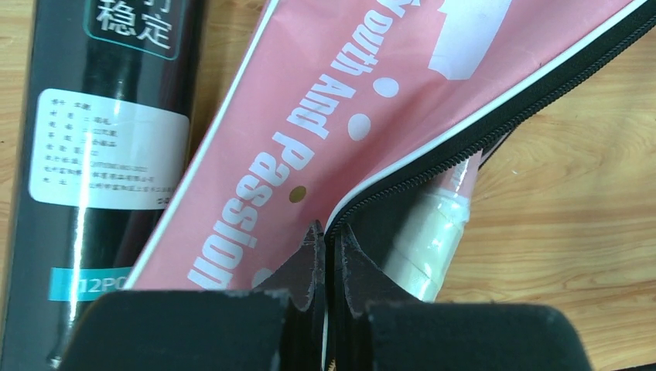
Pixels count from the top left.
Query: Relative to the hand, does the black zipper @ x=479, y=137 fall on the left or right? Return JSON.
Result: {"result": "right"}
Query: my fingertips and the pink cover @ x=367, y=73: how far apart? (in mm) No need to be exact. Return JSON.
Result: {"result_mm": 76}
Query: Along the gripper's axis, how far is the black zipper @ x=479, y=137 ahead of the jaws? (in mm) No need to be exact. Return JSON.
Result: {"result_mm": 10}
